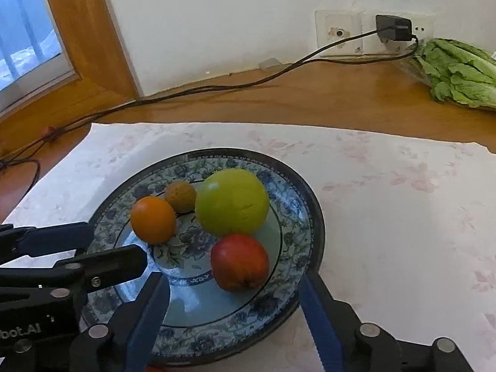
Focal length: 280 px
So to get the wall socket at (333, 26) to the green apple at (231, 199), are we moving it closer to the camera or farther from the camera? Closer.
In the picture, is the red apple at (239, 260) further left or further right than the wall socket? Left.
is the wall socket down or up from the orange at (152, 215) in the frame Up.
To get the red apple at (239, 260) to the blue patterned plate at (209, 324), which way does it have to go in the frame: down or up? Down.
Considering the gripper fingers open to 5 cm, is the red apple at (239, 260) too wide to fit between them? Answer yes or no. No.
To get to the orange at (152, 215), must the wall socket move right or left in the picture? Left.
Which vertical direction in the frame gets the red apple at (239, 260) over to the green apple at (231, 199)? Up.
The blue patterned plate at (209, 324) is the target. Which way does the wall socket have to move in the image to reach it, right or left? Left.
